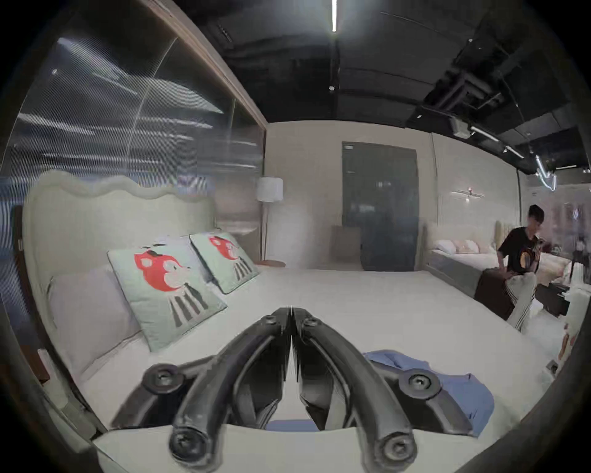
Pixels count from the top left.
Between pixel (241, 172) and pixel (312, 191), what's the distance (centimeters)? ~123.5 cm
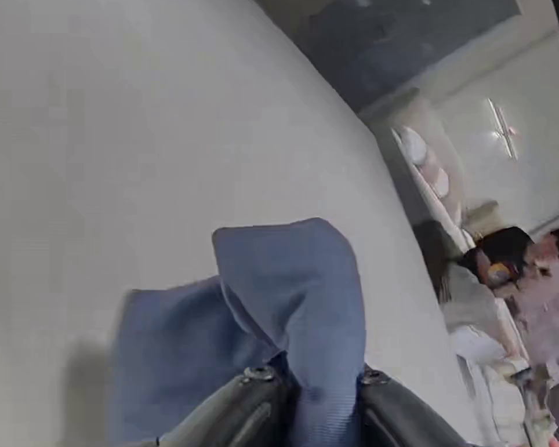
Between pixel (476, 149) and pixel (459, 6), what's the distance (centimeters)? ~183.0 cm
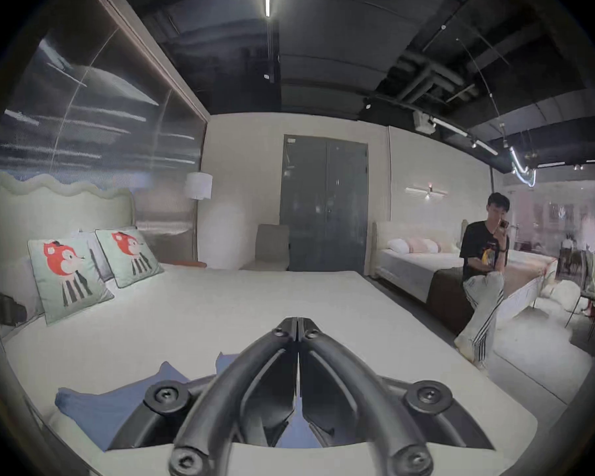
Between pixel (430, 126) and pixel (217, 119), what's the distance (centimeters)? ~407.0 cm
